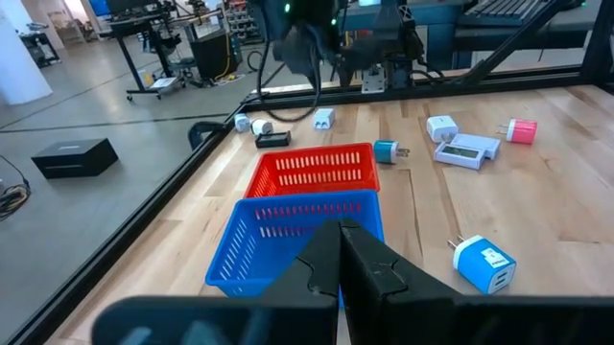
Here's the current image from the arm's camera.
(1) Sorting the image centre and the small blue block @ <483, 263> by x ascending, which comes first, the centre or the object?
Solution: The centre.
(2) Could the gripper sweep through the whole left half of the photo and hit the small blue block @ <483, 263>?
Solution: No.
